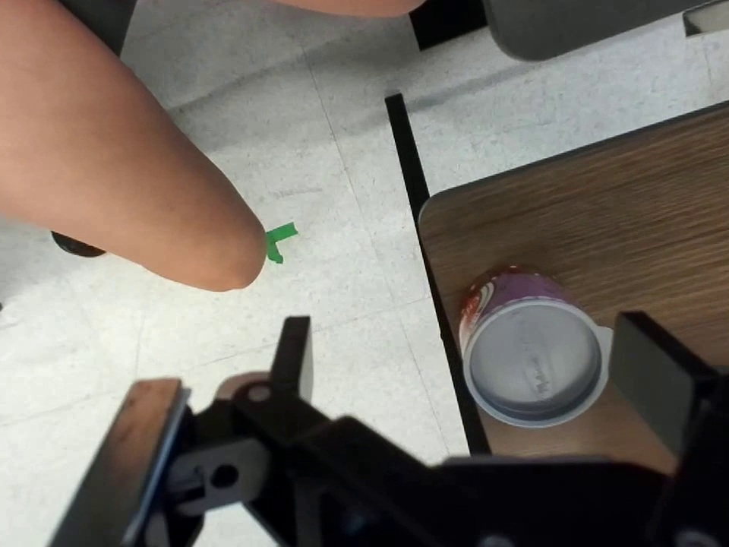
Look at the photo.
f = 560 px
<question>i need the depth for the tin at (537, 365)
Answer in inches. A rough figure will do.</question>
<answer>9 in</answer>
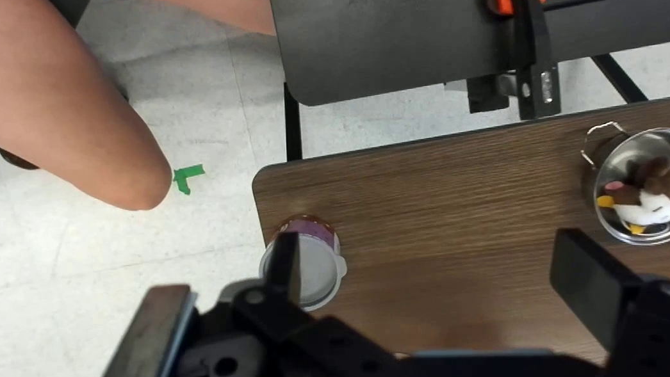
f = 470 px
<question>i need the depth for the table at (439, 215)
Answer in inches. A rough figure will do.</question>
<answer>17 in</answer>
